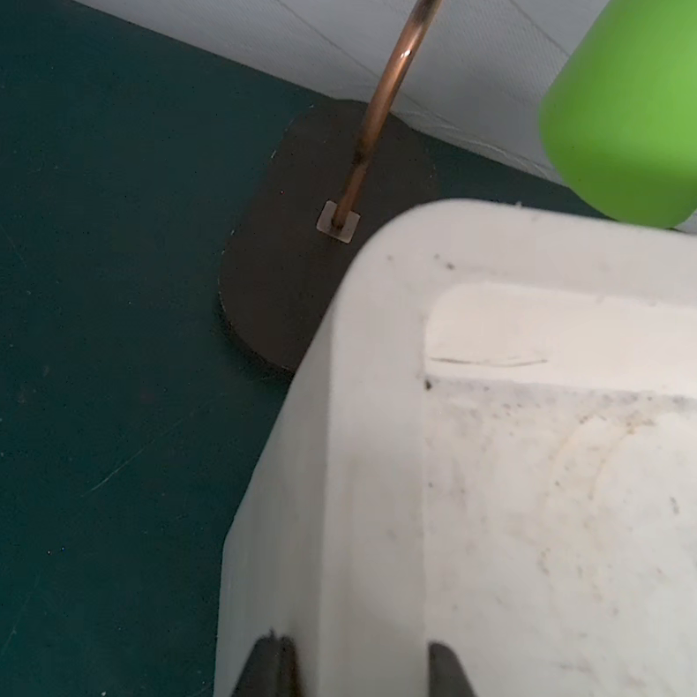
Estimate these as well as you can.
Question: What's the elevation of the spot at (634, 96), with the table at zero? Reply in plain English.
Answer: Measured up from the table, the spot at (634, 96) is at 21.4 centimeters.

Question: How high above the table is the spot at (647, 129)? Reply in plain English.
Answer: Relative to the table, the height of the spot at (647, 129) is 20.8 centimeters.

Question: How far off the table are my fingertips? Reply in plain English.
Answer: To bring its tips level with the table, the hand must descend 24.4 centimeters.

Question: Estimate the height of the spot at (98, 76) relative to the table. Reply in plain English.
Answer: Relative to the table, the height of the spot at (98, 76) is 0.0 centimeters.

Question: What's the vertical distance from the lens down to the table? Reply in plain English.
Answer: The camera is 34.9 centimeters above the table.

